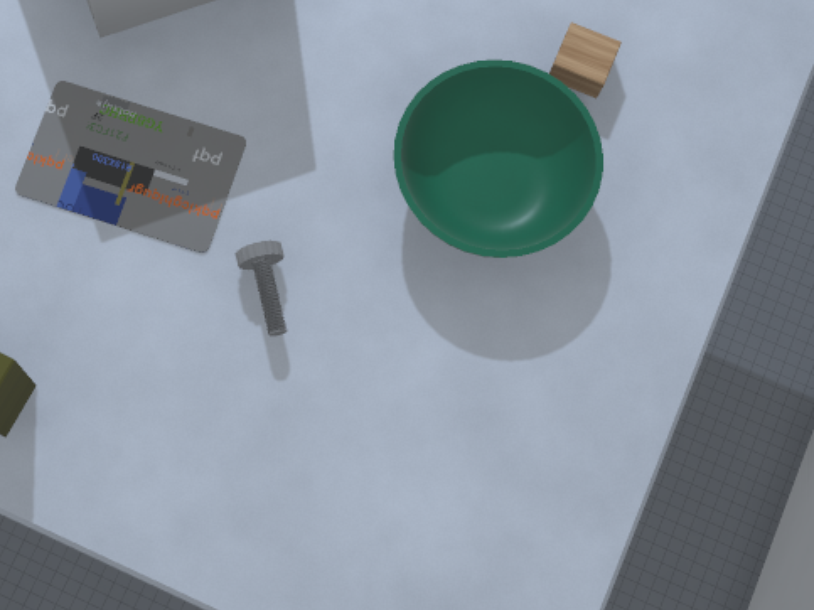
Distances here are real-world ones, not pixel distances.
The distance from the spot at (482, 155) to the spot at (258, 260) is 11 centimeters.
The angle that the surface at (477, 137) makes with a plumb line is 88 deg.
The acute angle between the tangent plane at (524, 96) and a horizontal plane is 57 deg.
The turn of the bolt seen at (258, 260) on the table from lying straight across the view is 76 deg.
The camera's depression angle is 75 deg.
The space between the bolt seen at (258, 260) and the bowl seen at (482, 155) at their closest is 5 centimeters.
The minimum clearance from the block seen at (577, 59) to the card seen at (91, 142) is 13 centimeters.
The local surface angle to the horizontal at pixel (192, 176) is 0 deg.
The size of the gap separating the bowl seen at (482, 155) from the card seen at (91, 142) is 7 centimeters.
